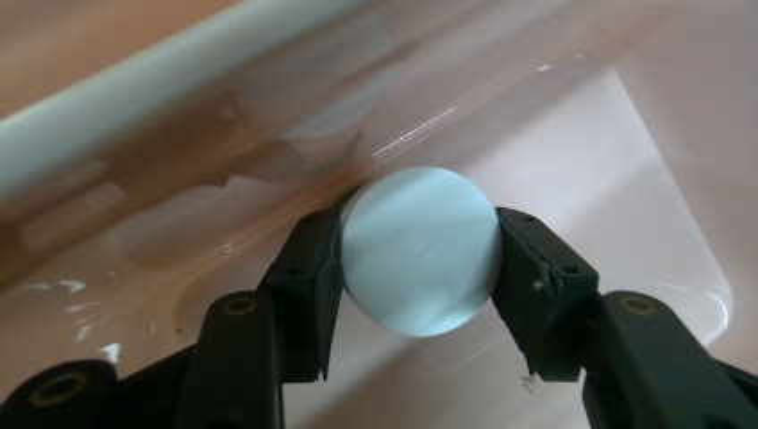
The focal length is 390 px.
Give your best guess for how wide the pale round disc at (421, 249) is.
Roughly 1.5in
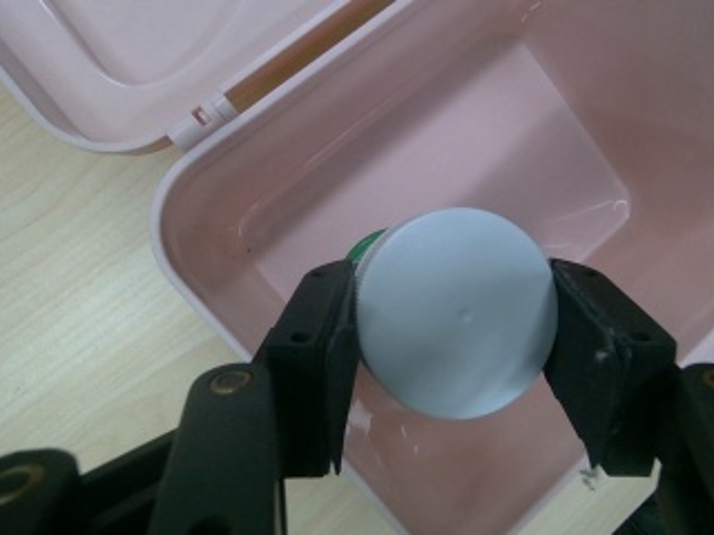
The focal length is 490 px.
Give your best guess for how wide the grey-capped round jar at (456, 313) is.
Roughly 1.5in
